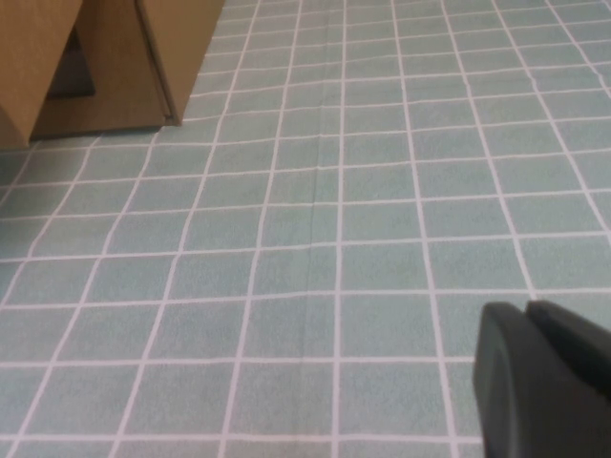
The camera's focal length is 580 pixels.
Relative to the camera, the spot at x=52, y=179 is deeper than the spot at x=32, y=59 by 0.16 metres.
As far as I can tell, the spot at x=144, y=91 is 0.44 metres from the camera.
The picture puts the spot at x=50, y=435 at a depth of 0.26 metres.
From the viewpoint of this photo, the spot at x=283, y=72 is 0.52 metres away.
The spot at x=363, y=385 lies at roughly 0.26 metres from the camera.
